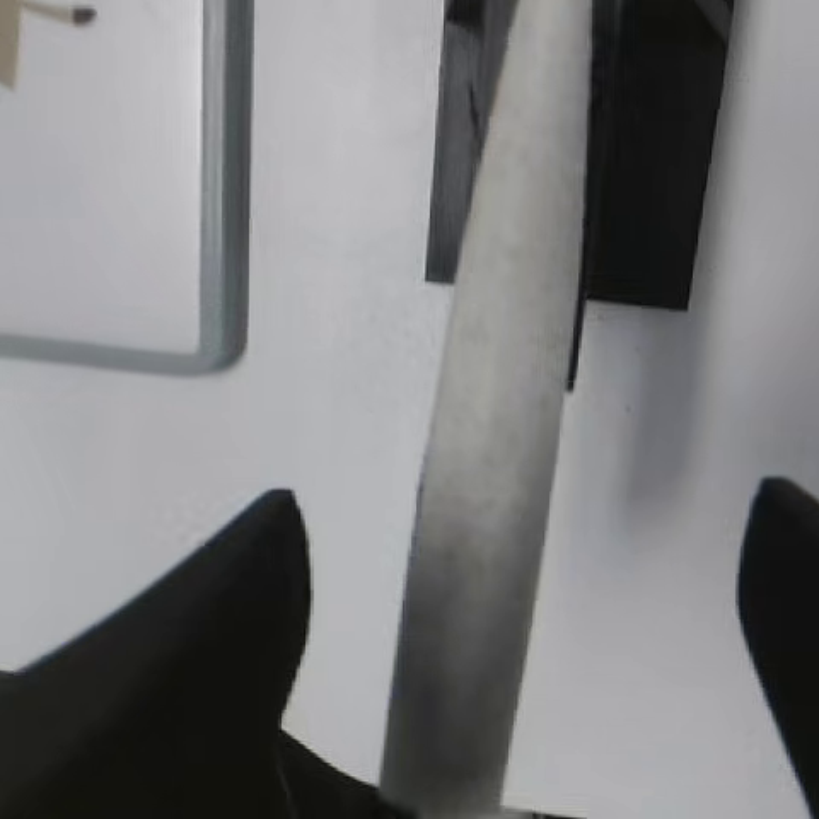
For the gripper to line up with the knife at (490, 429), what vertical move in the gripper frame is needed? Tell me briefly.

Around 2.3 centimeters up, I think.

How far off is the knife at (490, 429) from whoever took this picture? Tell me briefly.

Depth: 10.6 centimeters.

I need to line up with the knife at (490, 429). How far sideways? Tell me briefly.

Just about 0.5 centimeters to the left.

